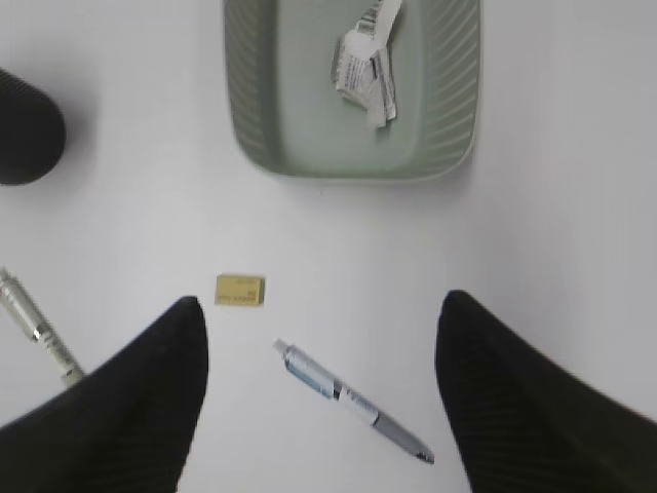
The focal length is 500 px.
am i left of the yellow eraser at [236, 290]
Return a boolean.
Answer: false
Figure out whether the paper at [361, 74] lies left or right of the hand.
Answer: right
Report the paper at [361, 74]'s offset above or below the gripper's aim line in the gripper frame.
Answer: 2.1cm up
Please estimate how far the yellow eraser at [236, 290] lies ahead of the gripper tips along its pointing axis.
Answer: 21.7cm
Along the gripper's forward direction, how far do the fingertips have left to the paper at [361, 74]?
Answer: 28.8cm
